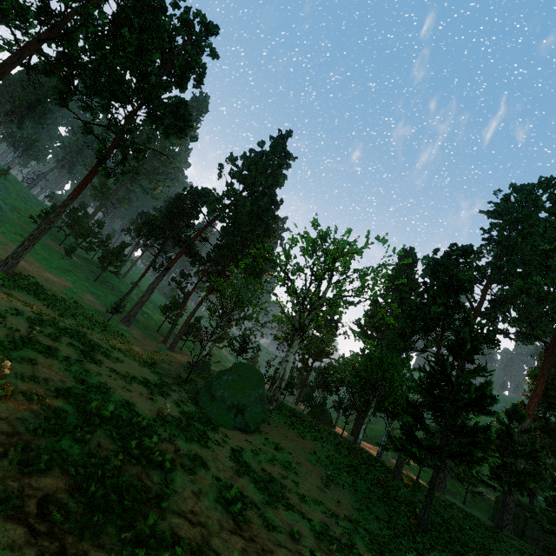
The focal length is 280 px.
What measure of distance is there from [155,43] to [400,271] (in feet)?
182

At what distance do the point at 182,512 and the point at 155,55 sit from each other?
123ft

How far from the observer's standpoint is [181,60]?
3155cm

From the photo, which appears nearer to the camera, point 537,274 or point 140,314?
point 537,274

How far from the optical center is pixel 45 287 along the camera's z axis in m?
29.5

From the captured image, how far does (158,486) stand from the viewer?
9.59 m

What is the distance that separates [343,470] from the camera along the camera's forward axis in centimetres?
2198

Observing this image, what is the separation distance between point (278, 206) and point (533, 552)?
4631 cm

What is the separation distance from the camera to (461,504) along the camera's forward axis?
116ft

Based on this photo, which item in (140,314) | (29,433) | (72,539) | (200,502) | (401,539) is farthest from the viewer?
(140,314)

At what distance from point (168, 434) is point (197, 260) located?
35.2 m

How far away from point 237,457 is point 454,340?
60.4 ft

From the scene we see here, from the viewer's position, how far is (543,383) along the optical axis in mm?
35562

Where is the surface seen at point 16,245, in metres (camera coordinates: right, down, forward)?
(-36.33, -4.52, 38.56)

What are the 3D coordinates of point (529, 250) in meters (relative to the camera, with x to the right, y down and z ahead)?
(38.68, -4.21, 42.75)

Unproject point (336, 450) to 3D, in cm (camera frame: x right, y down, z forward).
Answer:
(519, 1528, 2462)

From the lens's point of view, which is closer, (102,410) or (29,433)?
(29,433)

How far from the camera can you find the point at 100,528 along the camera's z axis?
6754 mm

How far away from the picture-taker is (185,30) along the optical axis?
114 feet

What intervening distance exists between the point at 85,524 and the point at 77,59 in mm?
33522

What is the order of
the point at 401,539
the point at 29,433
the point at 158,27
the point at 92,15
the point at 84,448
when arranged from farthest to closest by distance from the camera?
the point at 158,27 → the point at 92,15 → the point at 401,539 → the point at 84,448 → the point at 29,433

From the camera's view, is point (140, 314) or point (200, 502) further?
point (140, 314)

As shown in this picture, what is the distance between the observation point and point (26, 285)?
26562mm
